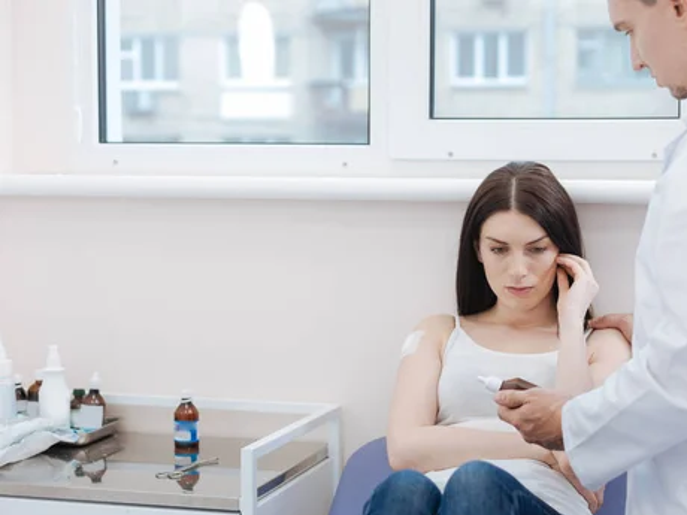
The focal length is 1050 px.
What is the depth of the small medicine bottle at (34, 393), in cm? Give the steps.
Edge pixels: (37, 371), (33, 417)
Real size ~ 10.6 cm
Size in the image = sqrt((37 - 33)**2 + (417 - 371)**2) = 46 px
Distance from the camera = focal length * real size / size in the image = 1050 * 10.6 / 46 = 242.0 cm
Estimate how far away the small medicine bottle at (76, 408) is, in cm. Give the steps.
Edge pixels: (80, 388), (72, 428)
Real size ~ 9.5 cm
Size in the image = sqrt((80 - 72)**2 + (428 - 388)**2) = 41 px
Distance from the camera = focal length * real size / size in the image = 1050 * 9.5 / 41 = 243.3 cm
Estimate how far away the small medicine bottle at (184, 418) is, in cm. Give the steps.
Edge pixels: (186, 396), (186, 446)
Real size ~ 11.1 cm
Size in the image = 446 - 396 = 50 px
Distance from the camera = focal length * real size / size in the image = 1050 * 11.1 / 50 = 233.1 cm
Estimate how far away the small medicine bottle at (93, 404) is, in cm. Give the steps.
Edge pixels: (95, 371), (89, 430)
Real size ~ 13.7 cm
Size in the image = sqrt((95 - 89)**2 + (430 - 371)**2) = 59 px
Distance from the camera = focal length * real size / size in the image = 1050 * 13.7 / 59 = 243.8 cm
